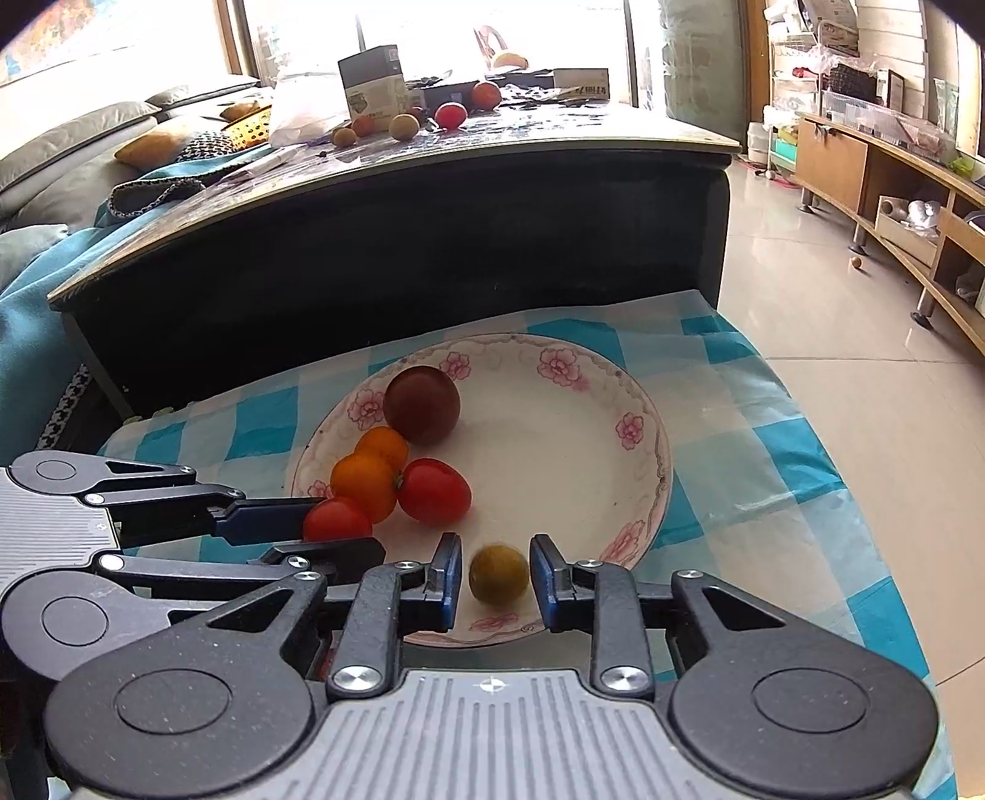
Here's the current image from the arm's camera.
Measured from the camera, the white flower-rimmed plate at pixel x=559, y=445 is 23 cm away.
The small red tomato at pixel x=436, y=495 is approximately 3 cm in width.
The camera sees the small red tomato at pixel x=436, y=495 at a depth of 20 cm.
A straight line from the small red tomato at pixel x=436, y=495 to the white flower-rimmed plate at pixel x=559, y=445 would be 7 cm long.
